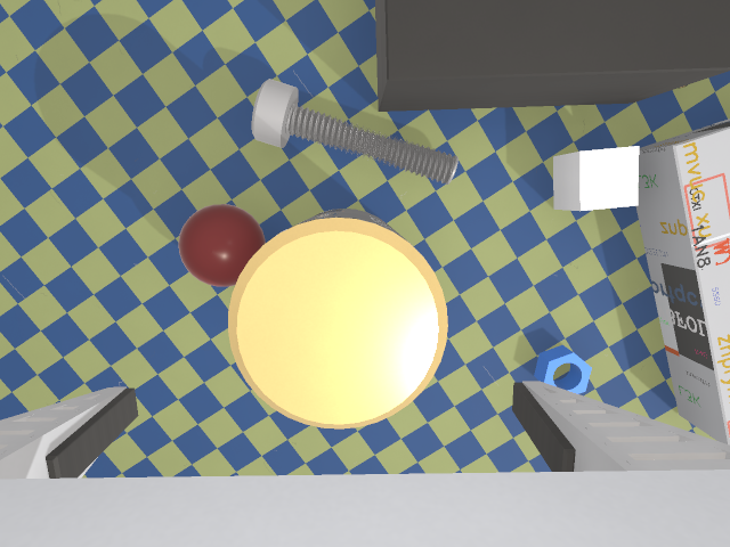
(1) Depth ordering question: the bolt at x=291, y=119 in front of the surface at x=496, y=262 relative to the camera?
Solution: yes
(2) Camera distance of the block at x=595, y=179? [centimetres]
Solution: 21.4 centimetres
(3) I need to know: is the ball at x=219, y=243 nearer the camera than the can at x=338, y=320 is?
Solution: no
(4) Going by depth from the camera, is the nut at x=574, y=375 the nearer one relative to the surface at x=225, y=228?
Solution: no
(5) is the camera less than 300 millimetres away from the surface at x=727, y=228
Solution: yes
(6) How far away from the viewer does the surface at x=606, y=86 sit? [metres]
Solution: 0.193 metres
